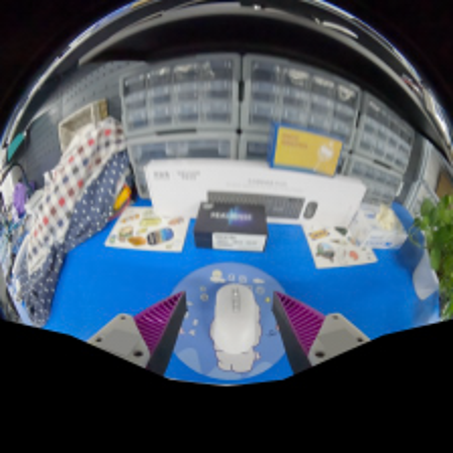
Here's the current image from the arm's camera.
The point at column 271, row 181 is 11.5 centimetres above the table.
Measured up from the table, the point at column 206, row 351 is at 0.0 centimetres.
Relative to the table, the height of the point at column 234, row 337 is 2.8 centimetres.
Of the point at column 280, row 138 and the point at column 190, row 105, the point at column 190, row 105 is higher.
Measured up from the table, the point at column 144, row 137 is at 19.4 centimetres.
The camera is 28.8 centimetres above the table.
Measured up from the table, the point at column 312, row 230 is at 0.0 centimetres.
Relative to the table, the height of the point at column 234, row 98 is 27.6 centimetres.
